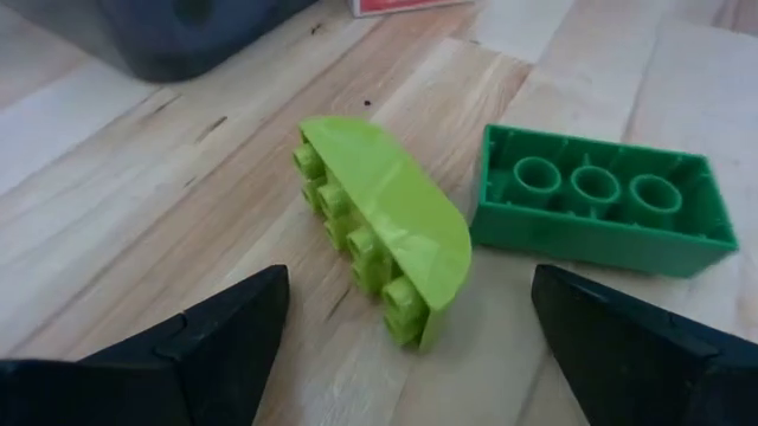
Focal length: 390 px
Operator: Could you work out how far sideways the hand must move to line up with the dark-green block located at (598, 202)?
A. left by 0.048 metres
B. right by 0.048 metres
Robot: B
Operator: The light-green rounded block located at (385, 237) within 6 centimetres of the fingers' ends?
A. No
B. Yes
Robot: B
